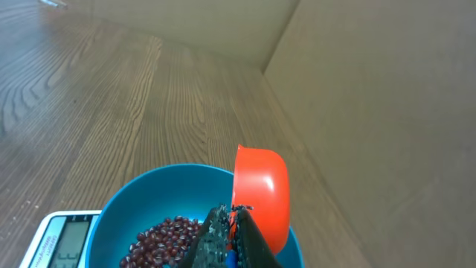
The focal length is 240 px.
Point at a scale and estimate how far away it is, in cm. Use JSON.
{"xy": [56, 249], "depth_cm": 22.2}
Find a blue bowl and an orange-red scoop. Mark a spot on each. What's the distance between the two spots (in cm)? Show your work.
Blue bowl: at (181, 189), depth: about 25.7 cm
Orange-red scoop: at (260, 179), depth: about 12.2 cm
Offset across the image: about 8.0 cm
Depth offset = 25.7 - 12.2 = 13.5 cm
Distance = sqrt(offset across the image^2 + depth offset^2) = sqrt(8.0^2 + 13.5^2) = 15.7 cm
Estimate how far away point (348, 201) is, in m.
0.436
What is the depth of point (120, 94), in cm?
48.6
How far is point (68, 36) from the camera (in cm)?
61.0
